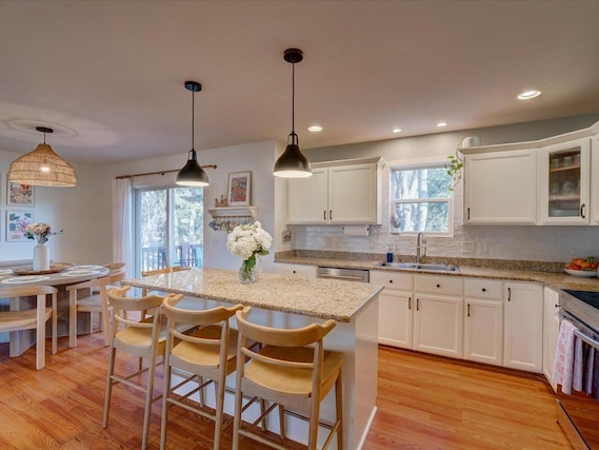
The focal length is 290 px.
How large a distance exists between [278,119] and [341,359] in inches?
94.1

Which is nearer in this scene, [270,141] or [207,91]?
[207,91]

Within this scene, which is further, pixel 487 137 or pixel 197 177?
pixel 487 137

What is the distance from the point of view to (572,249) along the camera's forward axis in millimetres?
2973

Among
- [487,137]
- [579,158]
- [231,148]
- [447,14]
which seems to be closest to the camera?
[447,14]

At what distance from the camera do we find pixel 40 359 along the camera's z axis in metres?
2.69

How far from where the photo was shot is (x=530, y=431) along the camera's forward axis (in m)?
1.99

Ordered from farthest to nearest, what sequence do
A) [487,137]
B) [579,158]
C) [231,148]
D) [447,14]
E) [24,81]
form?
[231,148] > [487,137] > [579,158] > [24,81] > [447,14]

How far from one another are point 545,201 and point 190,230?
450cm

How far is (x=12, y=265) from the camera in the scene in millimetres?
4184

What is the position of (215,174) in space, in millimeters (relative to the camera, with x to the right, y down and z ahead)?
(-1225, -730, 4233)

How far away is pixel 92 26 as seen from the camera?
1594 mm

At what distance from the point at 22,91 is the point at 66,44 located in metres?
1.02

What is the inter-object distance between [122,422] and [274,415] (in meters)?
1.05

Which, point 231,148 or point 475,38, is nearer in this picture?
point 475,38

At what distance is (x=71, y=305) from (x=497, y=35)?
4.40 meters

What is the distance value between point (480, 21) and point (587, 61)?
3.26ft

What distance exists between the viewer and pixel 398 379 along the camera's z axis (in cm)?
261

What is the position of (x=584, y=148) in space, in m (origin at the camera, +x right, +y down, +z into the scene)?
(2.41, -0.65, 2.56)

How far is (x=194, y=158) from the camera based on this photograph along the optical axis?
8.27 feet

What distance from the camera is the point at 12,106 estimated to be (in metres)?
2.62

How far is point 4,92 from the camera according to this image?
7.66ft

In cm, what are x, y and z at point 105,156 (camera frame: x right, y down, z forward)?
(-309, -109, 460)
